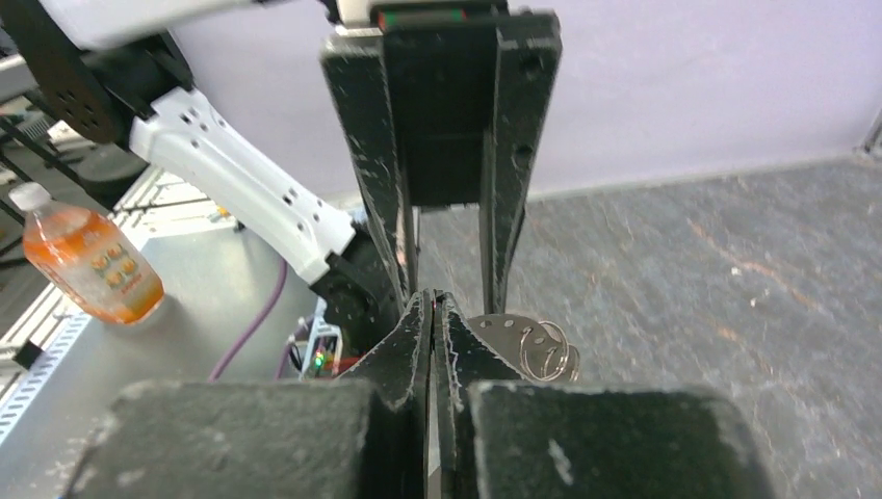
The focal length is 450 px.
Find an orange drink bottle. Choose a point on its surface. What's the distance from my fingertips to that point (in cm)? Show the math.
Where the fingertips would meet: at (434, 301), depth ≈ 15.0 cm
Orange drink bottle: at (81, 252), depth ≈ 51.8 cm
Forward = object depth - fingertip depth = 51.8 - 15.0 = 36.8 cm
Right of the fingertips ≈ -41.4 cm
Down from the fingertips ≈ -1.6 cm
Total distance = √(forward² + right² + down²) = √(36.8² + (-41.4)² + (-1.6)²) = 55.4 cm
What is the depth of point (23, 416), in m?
0.521
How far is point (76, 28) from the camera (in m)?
0.302
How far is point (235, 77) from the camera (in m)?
0.638
